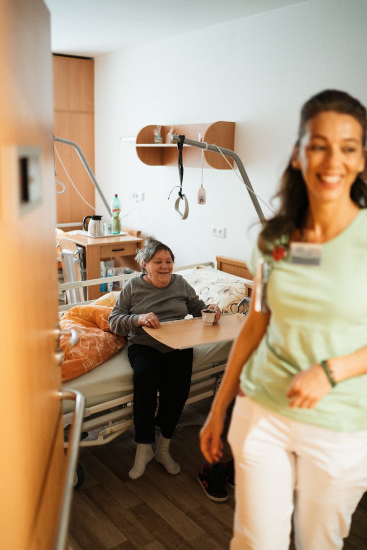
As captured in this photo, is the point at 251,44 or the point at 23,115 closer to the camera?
the point at 23,115

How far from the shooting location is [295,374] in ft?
3.64

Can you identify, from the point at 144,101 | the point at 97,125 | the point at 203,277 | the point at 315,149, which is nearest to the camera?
the point at 315,149

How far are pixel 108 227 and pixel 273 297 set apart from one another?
3890 mm

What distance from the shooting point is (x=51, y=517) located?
138cm

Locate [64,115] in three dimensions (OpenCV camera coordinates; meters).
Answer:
(-1.31, -1.75, 5.60)

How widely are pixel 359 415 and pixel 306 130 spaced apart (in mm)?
611

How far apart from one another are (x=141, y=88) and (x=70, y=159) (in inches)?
50.9

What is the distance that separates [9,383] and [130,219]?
4525 mm

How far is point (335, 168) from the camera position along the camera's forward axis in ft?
3.32

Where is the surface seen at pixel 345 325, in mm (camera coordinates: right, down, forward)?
(330, 104, 1043)

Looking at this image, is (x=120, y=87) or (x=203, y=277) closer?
(x=203, y=277)

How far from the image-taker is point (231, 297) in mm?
3135

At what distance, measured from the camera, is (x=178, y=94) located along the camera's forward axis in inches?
173

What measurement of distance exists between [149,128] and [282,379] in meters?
3.72

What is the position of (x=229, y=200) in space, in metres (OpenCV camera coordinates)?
(0.36, -0.59, 4.01)

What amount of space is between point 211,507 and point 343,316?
1.51m

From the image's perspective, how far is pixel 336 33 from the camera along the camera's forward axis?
307 centimetres

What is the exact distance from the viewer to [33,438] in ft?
3.52

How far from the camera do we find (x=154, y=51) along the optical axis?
15.3ft

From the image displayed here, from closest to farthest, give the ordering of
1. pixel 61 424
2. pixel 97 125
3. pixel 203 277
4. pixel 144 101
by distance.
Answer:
pixel 61 424
pixel 203 277
pixel 144 101
pixel 97 125

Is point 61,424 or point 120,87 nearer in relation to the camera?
point 61,424

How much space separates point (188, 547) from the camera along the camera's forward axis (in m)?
1.97
